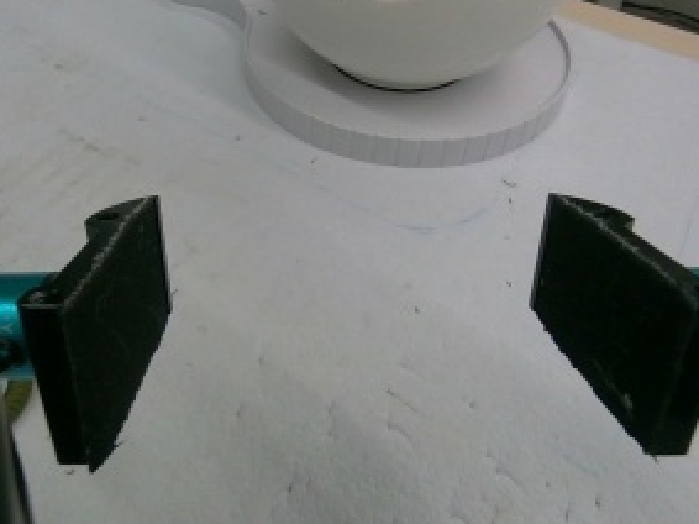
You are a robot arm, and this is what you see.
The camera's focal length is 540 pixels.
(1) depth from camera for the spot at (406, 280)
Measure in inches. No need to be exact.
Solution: 8
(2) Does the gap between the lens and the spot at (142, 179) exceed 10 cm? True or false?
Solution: True
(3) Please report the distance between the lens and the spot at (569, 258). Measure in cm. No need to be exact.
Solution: 10
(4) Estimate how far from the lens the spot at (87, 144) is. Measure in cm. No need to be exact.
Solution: 24
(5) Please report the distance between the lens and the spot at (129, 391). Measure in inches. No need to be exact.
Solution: 4
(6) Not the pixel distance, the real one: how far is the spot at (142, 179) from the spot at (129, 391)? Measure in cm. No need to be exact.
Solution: 16
